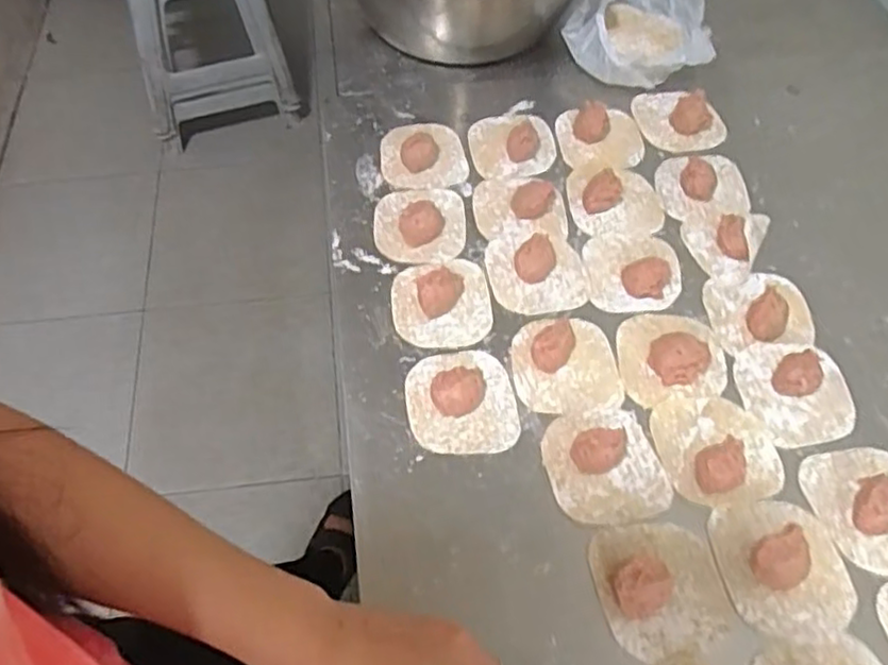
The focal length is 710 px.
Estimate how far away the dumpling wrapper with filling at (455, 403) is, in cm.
50.8
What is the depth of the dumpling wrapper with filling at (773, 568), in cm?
43.7
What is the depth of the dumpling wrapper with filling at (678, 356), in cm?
52.9
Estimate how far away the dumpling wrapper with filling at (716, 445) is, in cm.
48.3
